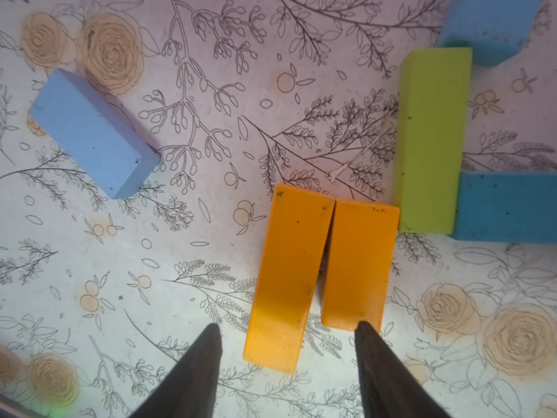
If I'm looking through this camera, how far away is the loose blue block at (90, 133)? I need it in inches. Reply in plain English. The loose blue block at (90, 133) lies at roughly 4.7 inches from the camera.
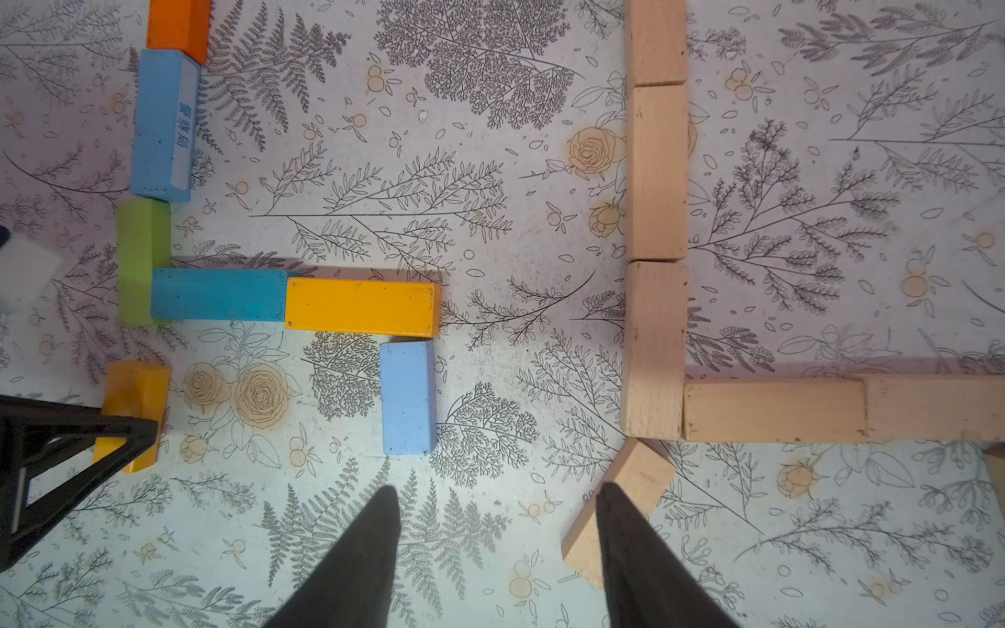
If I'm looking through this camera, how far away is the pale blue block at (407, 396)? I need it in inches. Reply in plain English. The pale blue block at (407, 396) lies at roughly 8.1 inches from the camera.
